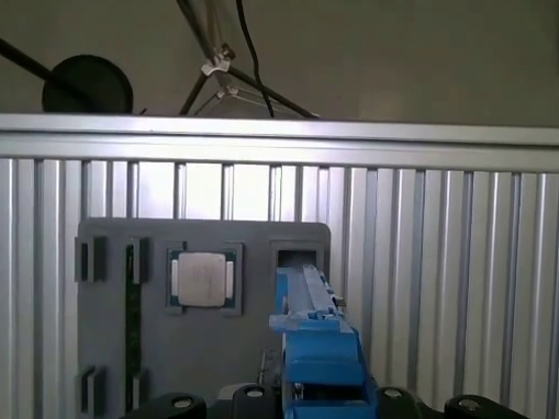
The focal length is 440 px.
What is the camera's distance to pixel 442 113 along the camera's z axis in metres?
1.165

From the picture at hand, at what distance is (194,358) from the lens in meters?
0.344

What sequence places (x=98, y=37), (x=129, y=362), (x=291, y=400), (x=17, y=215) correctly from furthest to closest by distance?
(x=98, y=37)
(x=17, y=215)
(x=129, y=362)
(x=291, y=400)

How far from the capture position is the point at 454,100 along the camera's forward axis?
1.167m

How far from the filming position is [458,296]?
36.0 cm

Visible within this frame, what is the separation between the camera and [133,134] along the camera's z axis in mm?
355

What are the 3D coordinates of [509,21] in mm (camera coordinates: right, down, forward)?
(613, -502, 1183)

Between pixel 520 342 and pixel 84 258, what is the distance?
0.359m

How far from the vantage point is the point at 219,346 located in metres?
0.345

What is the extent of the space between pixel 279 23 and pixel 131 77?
1.359 ft

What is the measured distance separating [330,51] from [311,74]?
0.079 m

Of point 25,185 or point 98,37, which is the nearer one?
point 25,185

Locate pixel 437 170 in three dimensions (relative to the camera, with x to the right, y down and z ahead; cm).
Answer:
(13.1, -3.2, 36.3)

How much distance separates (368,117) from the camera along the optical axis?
1.159 m

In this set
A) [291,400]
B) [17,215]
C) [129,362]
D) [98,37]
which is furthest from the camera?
[98,37]

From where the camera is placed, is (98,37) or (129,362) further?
(98,37)

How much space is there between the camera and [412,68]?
1.168 metres

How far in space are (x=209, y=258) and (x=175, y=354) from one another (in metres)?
0.085

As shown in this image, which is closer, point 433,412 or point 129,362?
point 433,412

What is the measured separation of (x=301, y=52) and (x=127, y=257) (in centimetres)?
96.2

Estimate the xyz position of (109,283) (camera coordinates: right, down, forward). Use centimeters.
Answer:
(-13.6, 5.9, 34.3)

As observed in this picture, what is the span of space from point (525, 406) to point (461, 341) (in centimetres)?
7.6

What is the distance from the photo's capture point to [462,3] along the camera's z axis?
118.2 cm
